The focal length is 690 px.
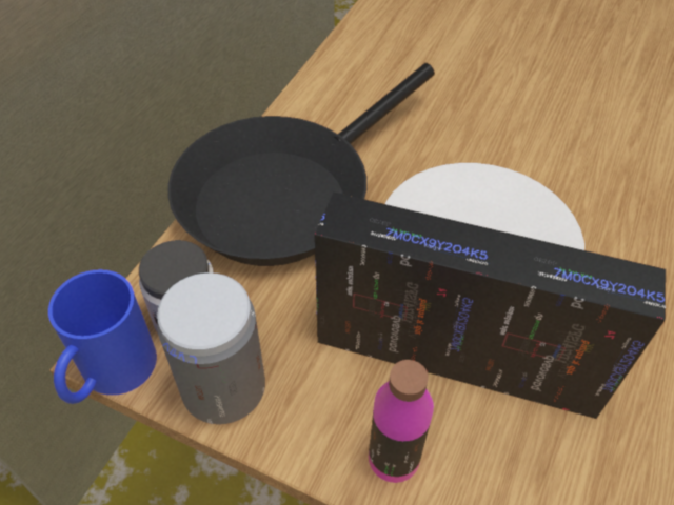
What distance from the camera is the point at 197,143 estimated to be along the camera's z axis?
34.46 inches

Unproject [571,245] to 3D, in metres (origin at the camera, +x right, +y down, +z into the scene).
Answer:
(0.277, -0.008, 0.811)

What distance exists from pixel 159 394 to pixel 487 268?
1.173 feet

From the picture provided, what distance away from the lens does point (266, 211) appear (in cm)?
85.6

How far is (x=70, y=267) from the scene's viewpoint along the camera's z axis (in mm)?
1236

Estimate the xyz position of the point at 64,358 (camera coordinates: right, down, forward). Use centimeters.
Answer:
(-24.5, 9.5, 62.2)

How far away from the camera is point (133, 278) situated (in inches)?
31.33

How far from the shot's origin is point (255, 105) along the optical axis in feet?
5.544

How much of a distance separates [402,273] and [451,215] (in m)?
0.272

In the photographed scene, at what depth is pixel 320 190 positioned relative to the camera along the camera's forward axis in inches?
34.61

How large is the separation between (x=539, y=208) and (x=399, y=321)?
29.5cm

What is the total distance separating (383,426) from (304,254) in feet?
0.870

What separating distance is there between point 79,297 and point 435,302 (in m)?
0.347

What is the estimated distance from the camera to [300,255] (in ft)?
2.543

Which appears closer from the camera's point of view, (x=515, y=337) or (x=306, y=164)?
(x=515, y=337)

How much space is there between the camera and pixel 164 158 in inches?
55.01

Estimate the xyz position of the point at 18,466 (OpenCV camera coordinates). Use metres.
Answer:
(-0.601, 0.404, 1.302)

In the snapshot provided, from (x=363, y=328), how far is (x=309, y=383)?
0.084 metres

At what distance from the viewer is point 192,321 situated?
0.587m
